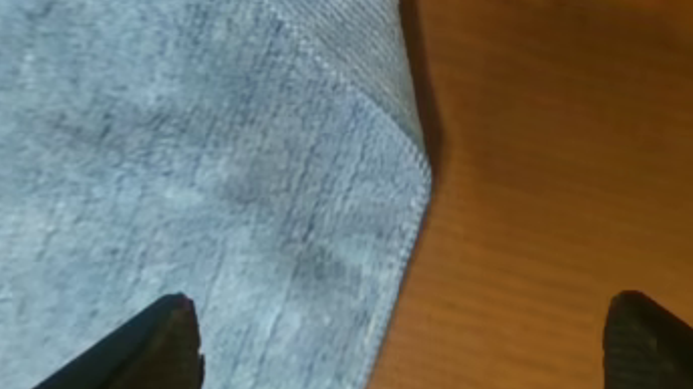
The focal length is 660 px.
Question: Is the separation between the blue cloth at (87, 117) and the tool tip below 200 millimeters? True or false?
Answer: True

